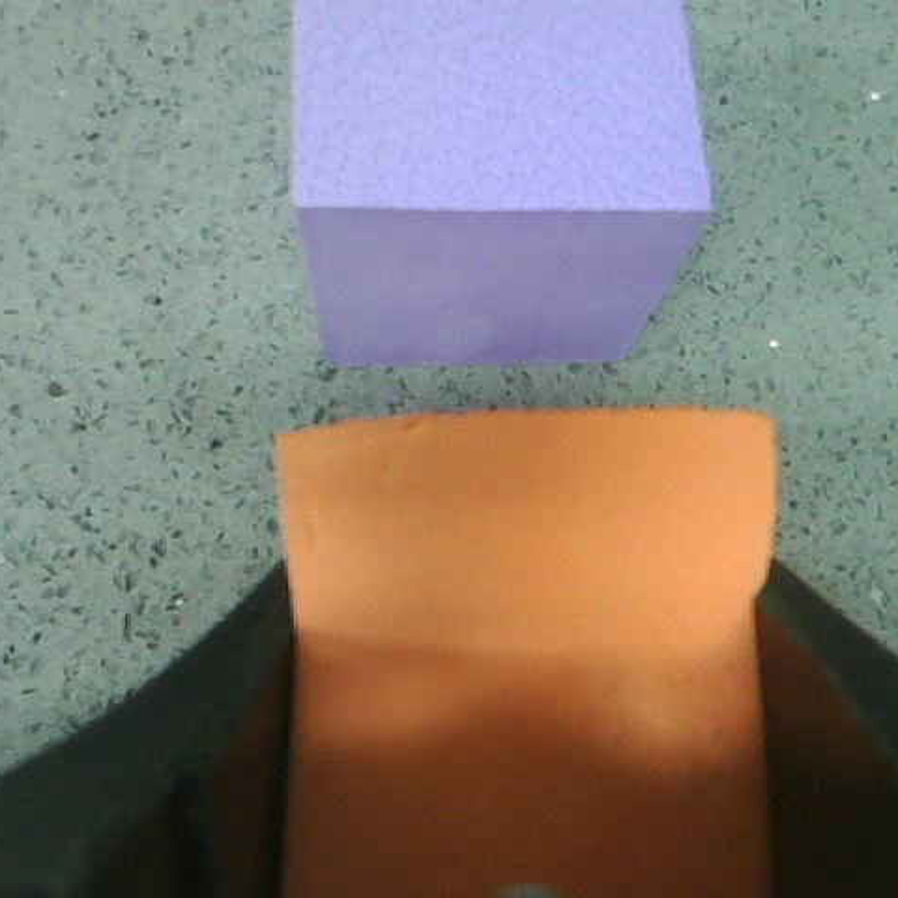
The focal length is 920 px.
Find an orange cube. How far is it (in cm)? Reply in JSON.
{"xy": [528, 560], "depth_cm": 9.9}
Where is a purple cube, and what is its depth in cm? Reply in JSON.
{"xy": [489, 167], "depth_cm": 12.6}
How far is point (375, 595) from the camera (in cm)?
9.7
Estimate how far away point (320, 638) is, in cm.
9.5
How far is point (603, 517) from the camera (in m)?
0.101
